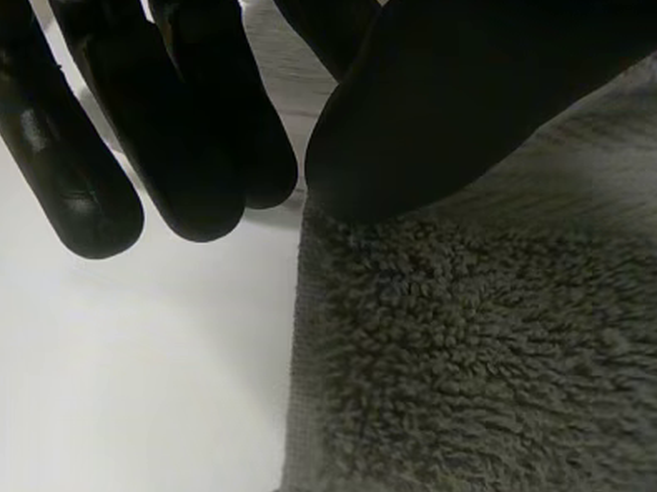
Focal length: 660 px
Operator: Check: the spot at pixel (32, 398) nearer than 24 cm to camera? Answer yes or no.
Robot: No.
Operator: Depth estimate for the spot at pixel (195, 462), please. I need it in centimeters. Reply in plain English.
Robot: The distance between the lens and the spot at pixel (195, 462) is 24.5 cm.
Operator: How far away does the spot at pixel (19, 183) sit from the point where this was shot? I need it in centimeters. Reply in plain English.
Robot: The spot at pixel (19, 183) is at a depth of 48.6 cm.
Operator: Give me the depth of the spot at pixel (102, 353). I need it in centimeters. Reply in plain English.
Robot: Measured from the camera, the spot at pixel (102, 353) is 31.4 cm away.
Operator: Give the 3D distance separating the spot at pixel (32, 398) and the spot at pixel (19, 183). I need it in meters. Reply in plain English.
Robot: The spot at pixel (32, 398) and the spot at pixel (19, 183) sit about 0.215 m from each other.
